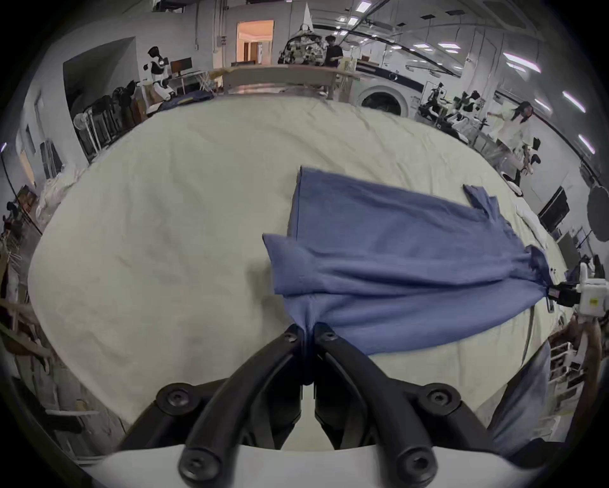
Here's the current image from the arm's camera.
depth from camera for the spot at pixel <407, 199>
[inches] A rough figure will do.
About 10 inches from the camera.
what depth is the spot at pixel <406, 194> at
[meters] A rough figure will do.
I'd estimate 0.27 meters.
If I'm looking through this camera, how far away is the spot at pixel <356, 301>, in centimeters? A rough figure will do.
15 centimeters, roughly.
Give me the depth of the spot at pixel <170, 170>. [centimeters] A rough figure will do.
Roughly 25 centimeters from the viewpoint.
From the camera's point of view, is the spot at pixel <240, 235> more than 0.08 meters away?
yes
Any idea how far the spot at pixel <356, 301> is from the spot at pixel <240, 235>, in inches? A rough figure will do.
Best guess: 6 inches.
